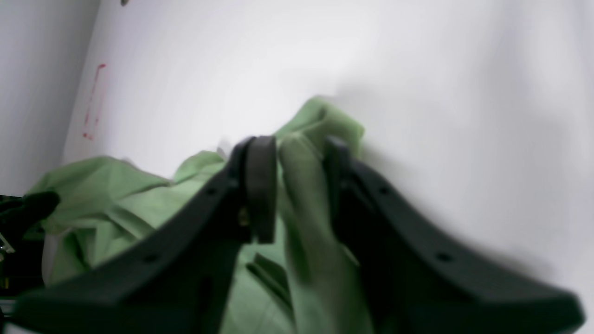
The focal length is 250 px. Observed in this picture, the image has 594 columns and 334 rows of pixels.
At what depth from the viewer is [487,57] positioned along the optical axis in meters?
0.122

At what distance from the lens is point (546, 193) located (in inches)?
4.13

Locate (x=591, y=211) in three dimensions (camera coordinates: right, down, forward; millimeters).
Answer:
(115, 17, 97)

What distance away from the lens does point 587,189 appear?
0.098m

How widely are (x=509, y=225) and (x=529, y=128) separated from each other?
4.3 centimetres

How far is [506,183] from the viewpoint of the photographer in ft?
0.370

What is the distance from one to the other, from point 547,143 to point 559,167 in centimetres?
1.1

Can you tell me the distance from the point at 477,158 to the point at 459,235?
0.037m

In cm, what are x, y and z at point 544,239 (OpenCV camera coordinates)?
(10.3, 3.0, 10.4)

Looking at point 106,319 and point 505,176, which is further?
point 505,176

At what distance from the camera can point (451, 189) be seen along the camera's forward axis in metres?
0.125

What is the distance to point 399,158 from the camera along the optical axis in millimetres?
141

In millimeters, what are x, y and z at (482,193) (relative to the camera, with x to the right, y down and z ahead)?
(86, 12, 118)

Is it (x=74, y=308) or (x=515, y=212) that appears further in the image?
(x=515, y=212)

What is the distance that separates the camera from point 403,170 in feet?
0.456

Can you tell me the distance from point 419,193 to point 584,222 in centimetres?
6.1

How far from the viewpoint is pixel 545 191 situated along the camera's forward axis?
0.345ft

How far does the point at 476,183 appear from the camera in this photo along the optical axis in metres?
0.119

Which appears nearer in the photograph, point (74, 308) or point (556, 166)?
point (74, 308)

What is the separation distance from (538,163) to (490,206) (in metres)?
0.026
